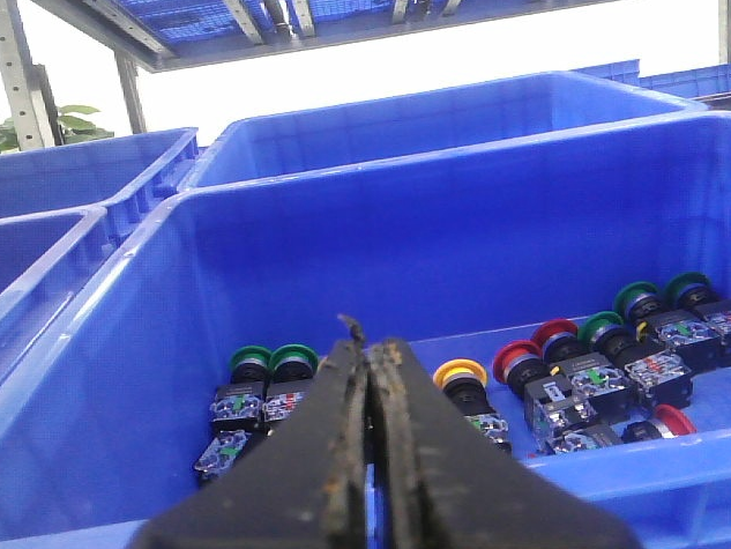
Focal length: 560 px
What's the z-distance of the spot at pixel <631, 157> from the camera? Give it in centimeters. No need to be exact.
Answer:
~43 centimeters
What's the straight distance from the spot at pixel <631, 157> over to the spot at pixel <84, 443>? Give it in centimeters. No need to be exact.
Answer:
~40 centimeters
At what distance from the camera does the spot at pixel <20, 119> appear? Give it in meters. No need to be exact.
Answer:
~1.19 meters
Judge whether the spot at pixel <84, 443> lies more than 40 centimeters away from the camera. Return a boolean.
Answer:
False
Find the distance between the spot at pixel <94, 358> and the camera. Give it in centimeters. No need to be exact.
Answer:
~26 centimeters
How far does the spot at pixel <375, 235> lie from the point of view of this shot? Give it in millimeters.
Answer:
~437 millimeters
